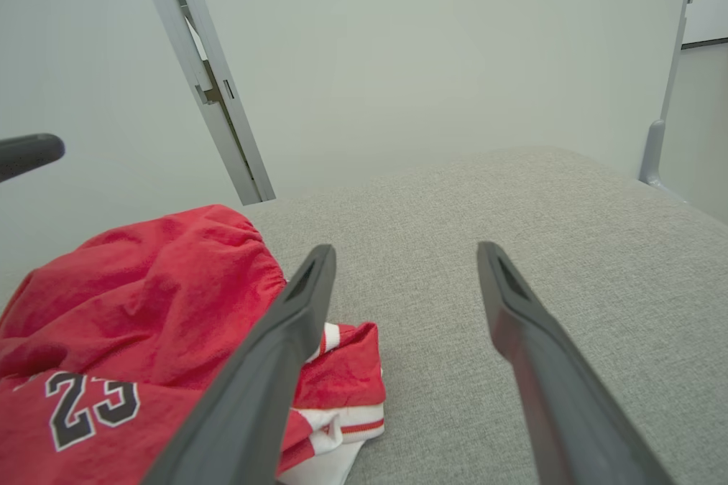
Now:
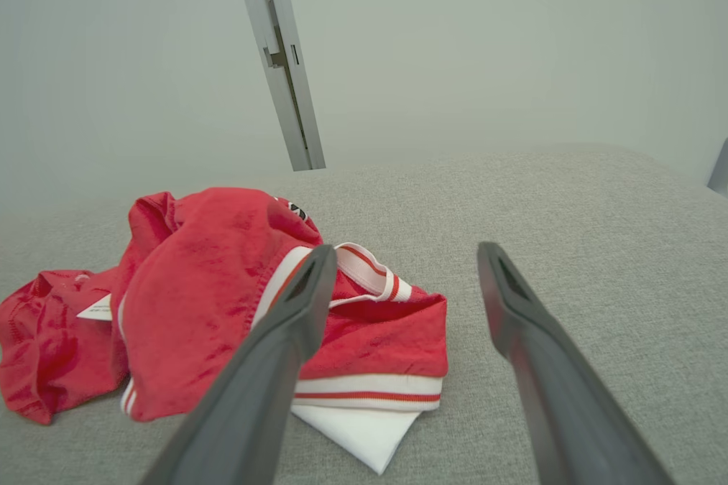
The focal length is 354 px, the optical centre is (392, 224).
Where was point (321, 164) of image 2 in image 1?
[270, 194]
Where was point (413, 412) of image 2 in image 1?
[358, 441]
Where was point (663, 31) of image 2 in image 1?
[577, 34]
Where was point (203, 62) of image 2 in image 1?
[134, 106]
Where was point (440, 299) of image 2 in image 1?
[371, 326]
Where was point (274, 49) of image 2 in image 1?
[206, 85]
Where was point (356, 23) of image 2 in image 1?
[288, 53]
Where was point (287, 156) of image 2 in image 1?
[234, 191]
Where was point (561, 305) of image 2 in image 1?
hidden
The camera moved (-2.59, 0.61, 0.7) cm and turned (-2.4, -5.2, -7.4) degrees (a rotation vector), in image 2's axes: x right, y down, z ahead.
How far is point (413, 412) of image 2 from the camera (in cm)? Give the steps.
In image 1: (358, 441)
Lens distortion: small
Corrected for the turn = (358, 441) rotated by (2.4, 5.2, 7.4) degrees = (365, 416)
Shift in x = 365 - 413 = -48 px
Pixels from centre = 365 - 392 = -27 px
Depth = (focal length * move right - pixels from centre * move ahead) / shift = (354 * (-2.59) - (-27) * 0.7) / (-48) = (-916.86 - (-18.9)) / (-48) = -897.96 / (-48) = 18.7 cm
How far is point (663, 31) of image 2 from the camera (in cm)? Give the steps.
In image 1: (577, 34)
Lens distortion: too large to triangulate
Estimated depth: about 67.4 cm
